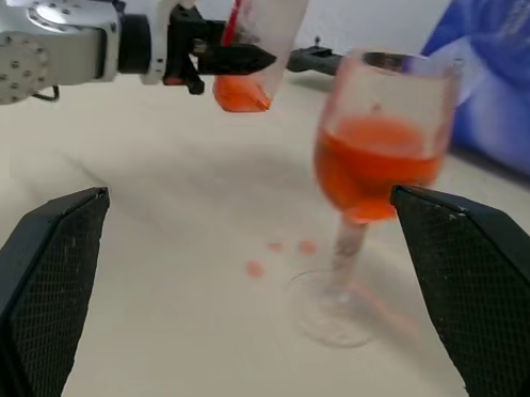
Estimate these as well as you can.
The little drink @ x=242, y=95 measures 5.2cm across.
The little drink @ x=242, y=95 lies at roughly 42.0cm from the camera.
